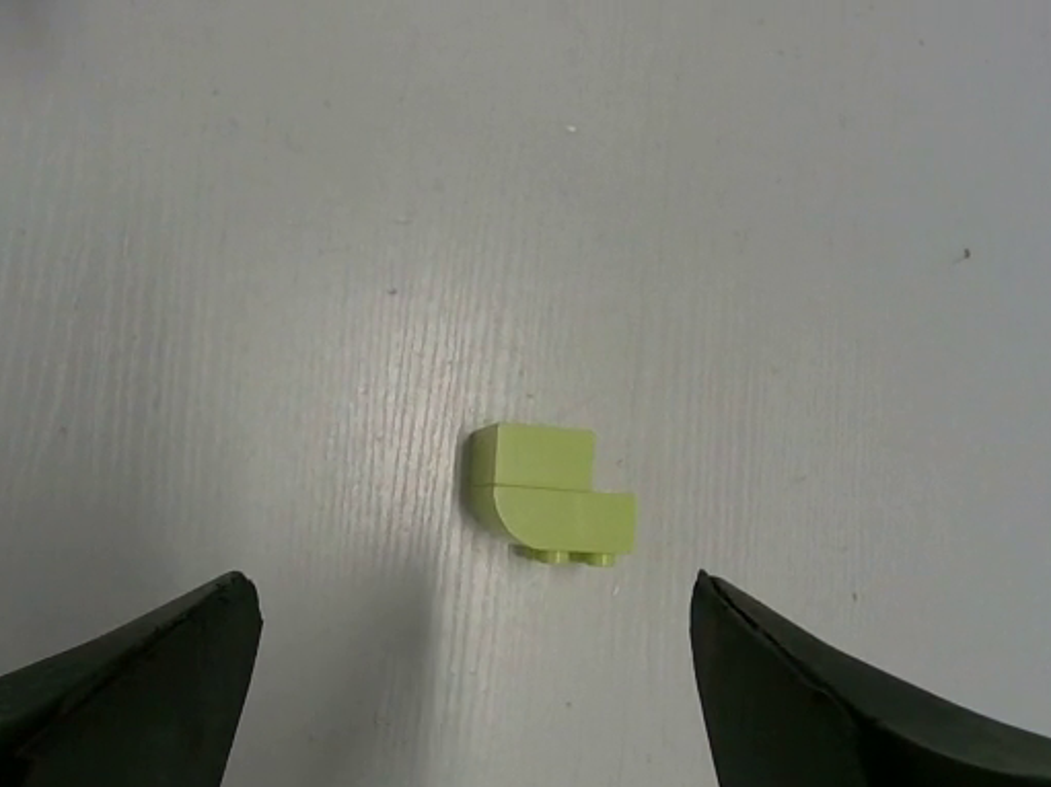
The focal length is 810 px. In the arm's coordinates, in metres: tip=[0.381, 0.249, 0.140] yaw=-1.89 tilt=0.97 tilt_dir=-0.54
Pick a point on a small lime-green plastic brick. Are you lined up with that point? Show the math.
Small lime-green plastic brick: at (531, 471)
Spot straight below the gripper: (372, 569)
Gap right in the picture ≈ 0.043 m
Gap up in the picture ≈ 0.031 m
Picture right, in the arm's axes = (cos(yaw), sin(yaw)) = (cos(-1.89), sin(-1.89)) = (-0.314, -0.949)
Picture up, in the arm's axes = (-sin(yaw), cos(yaw)) = (0.949, -0.314)
Move = gap right × picture right + gap up × picture up = 0.043 × (-0.314, -0.949) + 0.031 × (0.949, -0.314) = (0.016, -0.051) m
Target = tip + move = (0.381, 0.249) + (0.016, -0.051) = (0.397, 0.198) m
Length of the move = √(0.016² + (-0.051)²) = 0.053 m
Lined up (within 0.02 m)? 0.053 ≥ 0.02, so no
